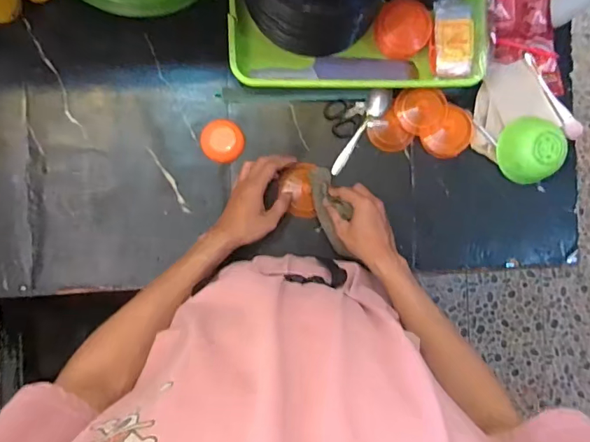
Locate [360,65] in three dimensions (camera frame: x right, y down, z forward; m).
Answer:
(0.108, -0.255, 0.697)

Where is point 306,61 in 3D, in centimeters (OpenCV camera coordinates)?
(1.9, -25.5, 68.5)

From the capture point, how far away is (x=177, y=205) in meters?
0.67

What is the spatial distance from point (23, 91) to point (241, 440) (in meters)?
0.66

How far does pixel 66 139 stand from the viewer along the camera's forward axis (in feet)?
2.17

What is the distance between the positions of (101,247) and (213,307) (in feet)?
1.07

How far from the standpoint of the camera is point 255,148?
0.69m

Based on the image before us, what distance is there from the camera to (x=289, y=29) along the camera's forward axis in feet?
2.17

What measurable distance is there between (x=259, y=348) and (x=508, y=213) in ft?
1.86

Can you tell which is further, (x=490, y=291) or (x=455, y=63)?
(x=490, y=291)

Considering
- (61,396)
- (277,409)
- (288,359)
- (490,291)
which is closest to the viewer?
(277,409)

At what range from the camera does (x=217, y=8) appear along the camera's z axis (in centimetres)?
65.5

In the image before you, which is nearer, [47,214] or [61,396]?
[61,396]

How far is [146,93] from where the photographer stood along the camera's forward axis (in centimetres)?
67.3

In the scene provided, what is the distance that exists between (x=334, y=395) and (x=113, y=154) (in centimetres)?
53.4

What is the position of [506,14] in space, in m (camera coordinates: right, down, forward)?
(0.341, -0.333, 0.674)

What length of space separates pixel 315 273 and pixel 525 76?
522 millimetres

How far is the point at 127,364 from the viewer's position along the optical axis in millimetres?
464

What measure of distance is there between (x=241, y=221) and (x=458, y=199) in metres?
0.37

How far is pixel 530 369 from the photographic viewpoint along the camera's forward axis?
1.52m

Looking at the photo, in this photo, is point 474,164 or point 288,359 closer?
point 288,359

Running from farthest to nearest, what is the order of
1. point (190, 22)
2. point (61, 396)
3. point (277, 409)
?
1. point (190, 22)
2. point (61, 396)
3. point (277, 409)

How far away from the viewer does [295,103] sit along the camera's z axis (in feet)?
2.22
